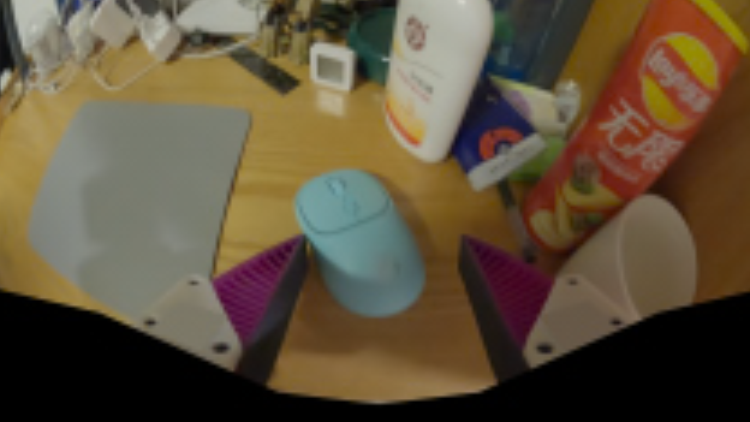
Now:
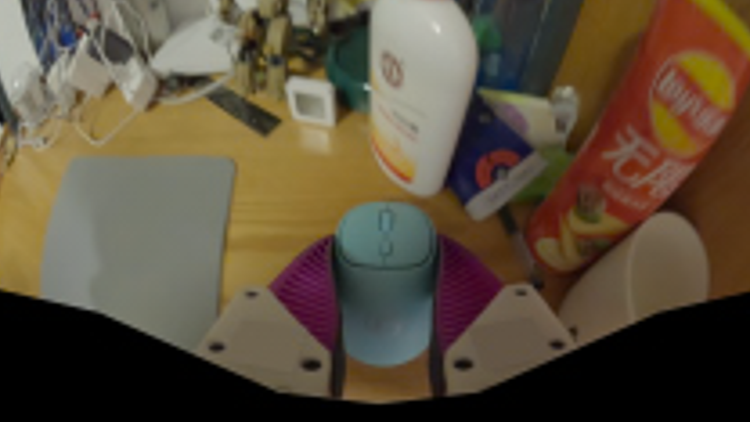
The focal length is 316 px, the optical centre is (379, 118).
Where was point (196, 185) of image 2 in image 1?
[211, 132]
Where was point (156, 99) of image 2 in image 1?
[178, 53]
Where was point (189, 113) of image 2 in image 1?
[210, 68]
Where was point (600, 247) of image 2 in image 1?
[592, 222]
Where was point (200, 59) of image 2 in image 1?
[226, 20]
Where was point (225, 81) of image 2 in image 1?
[249, 42]
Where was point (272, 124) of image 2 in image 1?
[290, 85]
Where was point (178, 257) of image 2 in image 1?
[184, 197]
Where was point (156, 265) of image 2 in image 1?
[160, 203]
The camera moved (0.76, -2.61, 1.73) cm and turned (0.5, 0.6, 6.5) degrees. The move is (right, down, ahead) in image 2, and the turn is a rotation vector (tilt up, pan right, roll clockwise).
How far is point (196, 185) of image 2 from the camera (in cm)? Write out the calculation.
In image 1: (211, 132)
Lens distortion: too large to triangulate
Estimated depth: about 23.6 cm
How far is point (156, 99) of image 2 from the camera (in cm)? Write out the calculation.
In image 1: (178, 53)
Lens distortion: too large to triangulate
Estimated depth: about 31.0 cm
